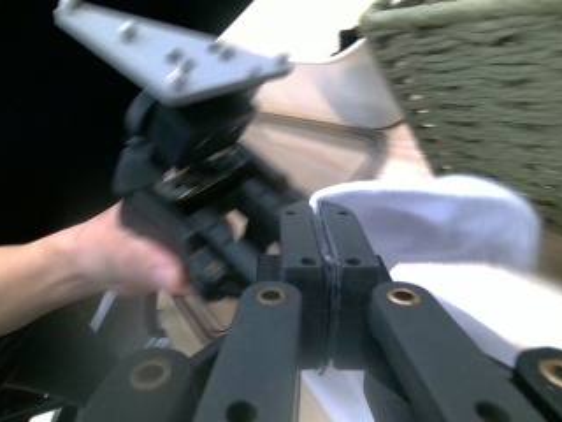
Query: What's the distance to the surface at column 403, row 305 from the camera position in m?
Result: ~0.068 m
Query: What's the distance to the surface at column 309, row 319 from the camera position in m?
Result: ~0.081 m
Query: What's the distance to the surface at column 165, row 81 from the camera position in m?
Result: ~0.146 m
